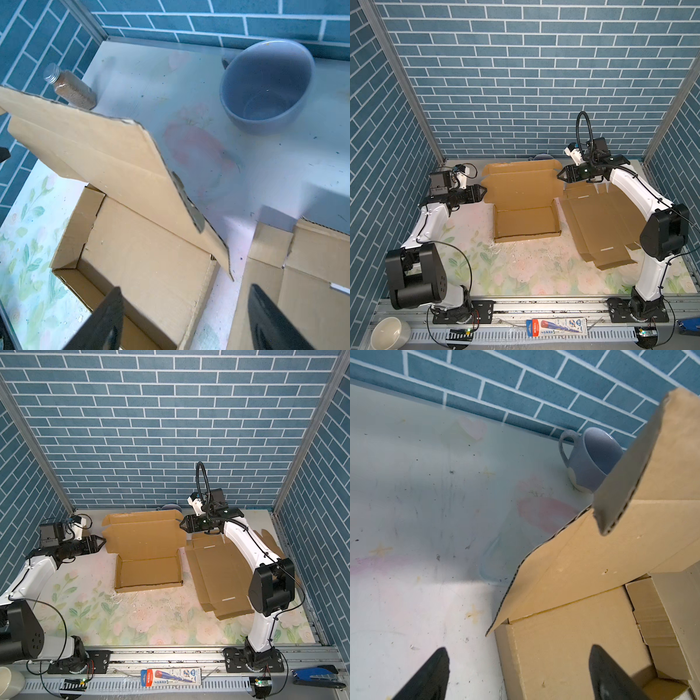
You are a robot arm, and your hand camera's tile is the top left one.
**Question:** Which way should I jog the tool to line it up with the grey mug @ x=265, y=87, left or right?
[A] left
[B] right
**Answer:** [B] right

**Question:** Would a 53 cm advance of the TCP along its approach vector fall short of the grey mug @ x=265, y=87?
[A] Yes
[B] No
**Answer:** [B] No

